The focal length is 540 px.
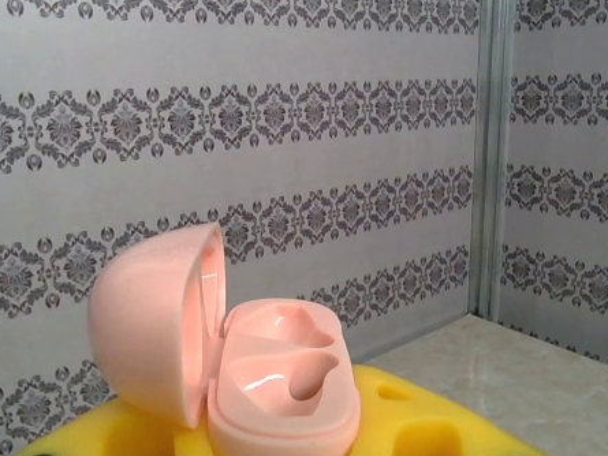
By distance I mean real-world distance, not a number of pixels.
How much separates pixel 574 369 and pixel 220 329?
0.741 m

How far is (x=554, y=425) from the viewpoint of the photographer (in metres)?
0.604

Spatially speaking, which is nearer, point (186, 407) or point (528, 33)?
point (186, 407)

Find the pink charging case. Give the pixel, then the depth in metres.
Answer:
(279, 384), 0.081 metres

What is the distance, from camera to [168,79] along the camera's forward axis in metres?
0.538

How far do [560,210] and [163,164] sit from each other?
0.587 meters

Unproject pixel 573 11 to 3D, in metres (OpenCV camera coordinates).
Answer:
(0.369, -0.297, 0.737)

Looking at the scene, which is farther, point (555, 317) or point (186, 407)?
point (555, 317)

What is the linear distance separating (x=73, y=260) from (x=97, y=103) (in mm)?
154

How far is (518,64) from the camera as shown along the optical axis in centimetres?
81.4

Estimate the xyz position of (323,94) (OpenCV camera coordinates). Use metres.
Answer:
(0.023, -0.165, 0.662)

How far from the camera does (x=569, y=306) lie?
82.6cm

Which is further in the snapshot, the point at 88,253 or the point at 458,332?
the point at 458,332

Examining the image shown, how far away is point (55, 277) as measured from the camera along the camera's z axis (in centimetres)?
50.5

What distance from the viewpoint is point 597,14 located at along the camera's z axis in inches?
28.13

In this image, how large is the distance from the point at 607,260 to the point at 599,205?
0.077 meters

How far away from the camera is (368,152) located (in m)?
0.727

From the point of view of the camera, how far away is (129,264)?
0.071 m
